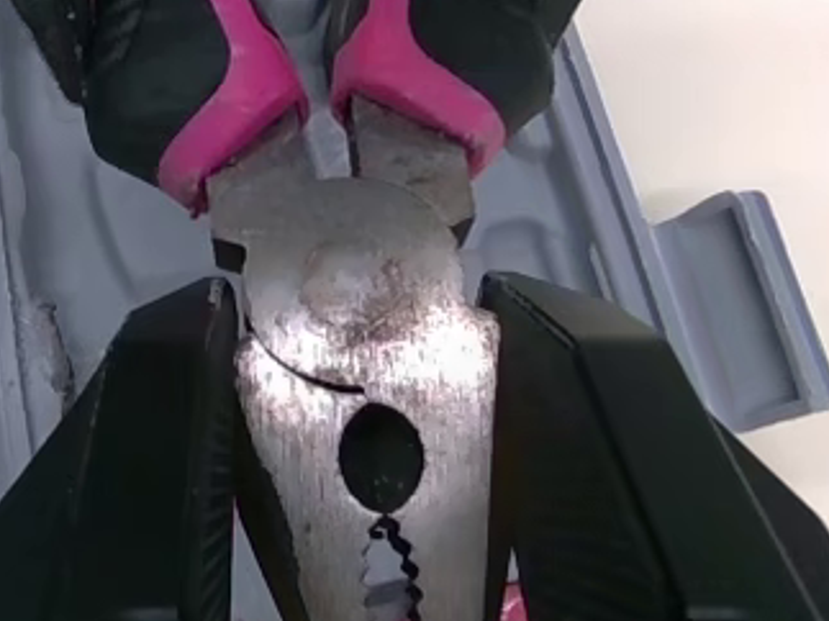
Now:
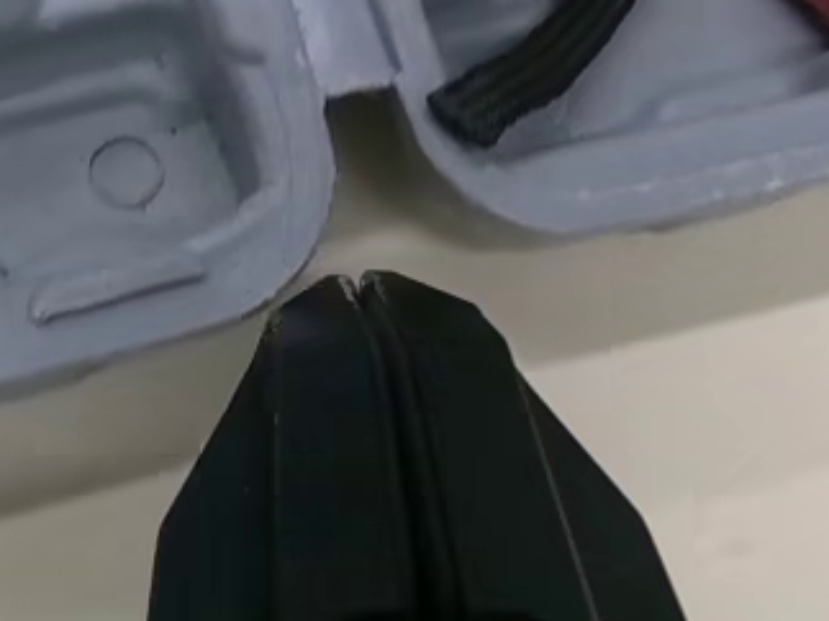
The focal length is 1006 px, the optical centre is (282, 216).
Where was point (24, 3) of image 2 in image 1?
out of view
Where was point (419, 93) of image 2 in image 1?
out of view
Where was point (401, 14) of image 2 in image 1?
out of view
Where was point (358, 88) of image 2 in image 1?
out of view
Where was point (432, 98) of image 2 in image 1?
out of view
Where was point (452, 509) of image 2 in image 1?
on the gripper
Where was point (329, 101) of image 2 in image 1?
out of view
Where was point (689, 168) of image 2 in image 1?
out of view
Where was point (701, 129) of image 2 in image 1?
out of view
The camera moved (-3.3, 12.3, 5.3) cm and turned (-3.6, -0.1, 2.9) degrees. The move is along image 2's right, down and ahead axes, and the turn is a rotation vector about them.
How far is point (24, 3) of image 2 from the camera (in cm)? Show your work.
Same point in image 1: out of view, so can't triangulate
Depth by eye ≈ 10.3 cm
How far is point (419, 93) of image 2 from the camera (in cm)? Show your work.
Same point in image 1: out of view, so can't triangulate
Depth by eye ≈ 9.9 cm
